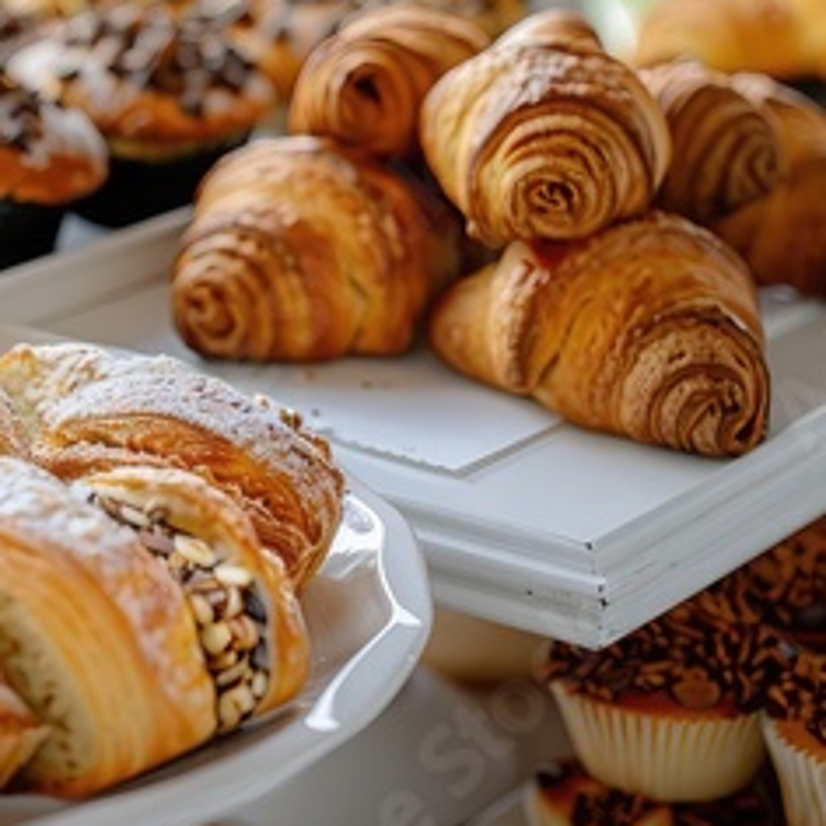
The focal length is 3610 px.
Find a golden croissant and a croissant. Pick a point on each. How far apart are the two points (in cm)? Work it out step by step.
Golden croissant: pixel (621, 334), depth ≈ 98.4 cm
Croissant: pixel (180, 435), depth ≈ 83.7 cm
Gap across the image ≈ 11.8 cm
Depth gap = 98.4 - 83.7 = 14.7 cm
Distance = √(gap across the image² + depth gap²) = √(11.8² + 14.7²) = 18.9 cm
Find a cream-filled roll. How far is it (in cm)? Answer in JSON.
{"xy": [68, 621], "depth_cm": 75.3}
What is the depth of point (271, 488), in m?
0.836
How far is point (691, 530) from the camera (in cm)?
94.1
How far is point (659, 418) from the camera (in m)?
0.973
